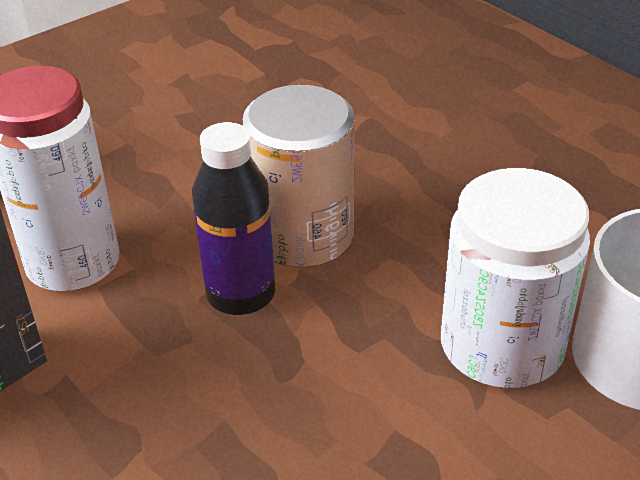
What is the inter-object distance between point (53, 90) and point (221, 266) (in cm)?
15.1

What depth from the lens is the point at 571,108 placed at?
83.6 centimetres

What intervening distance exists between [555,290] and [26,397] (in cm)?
32.9

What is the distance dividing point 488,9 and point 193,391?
53.9 centimetres

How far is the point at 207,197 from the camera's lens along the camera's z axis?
60.1cm

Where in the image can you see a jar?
(54, 180)

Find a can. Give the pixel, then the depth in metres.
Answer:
(305, 171), 0.632 metres

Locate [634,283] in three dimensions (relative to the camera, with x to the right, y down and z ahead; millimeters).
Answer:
(207, 29, 643)

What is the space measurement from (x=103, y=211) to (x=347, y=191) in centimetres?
16.5

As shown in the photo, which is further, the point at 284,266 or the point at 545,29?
the point at 545,29

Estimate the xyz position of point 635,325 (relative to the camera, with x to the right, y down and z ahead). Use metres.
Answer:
(0.179, 0.049, 0.555)

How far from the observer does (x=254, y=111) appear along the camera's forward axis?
2.122ft

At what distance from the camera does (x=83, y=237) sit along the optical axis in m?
0.65

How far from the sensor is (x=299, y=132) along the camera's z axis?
628 millimetres

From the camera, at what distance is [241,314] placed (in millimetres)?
660

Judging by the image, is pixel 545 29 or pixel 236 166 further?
pixel 545 29

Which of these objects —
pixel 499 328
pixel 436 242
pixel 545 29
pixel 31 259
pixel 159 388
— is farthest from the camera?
pixel 545 29

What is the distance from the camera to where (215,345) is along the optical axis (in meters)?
0.64

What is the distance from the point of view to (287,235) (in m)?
0.67
